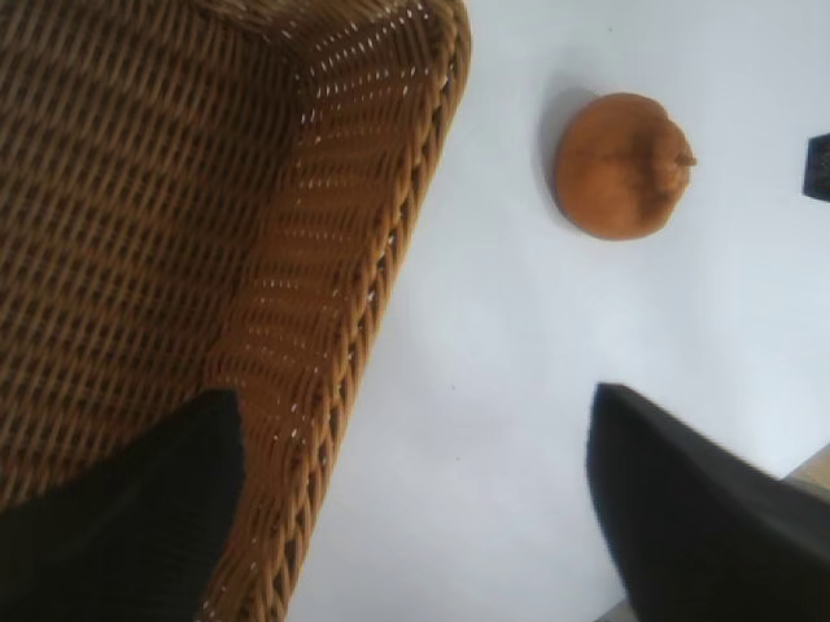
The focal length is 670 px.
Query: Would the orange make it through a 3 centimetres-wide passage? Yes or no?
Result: no
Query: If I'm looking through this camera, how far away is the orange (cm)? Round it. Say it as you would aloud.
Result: thirty-eight centimetres
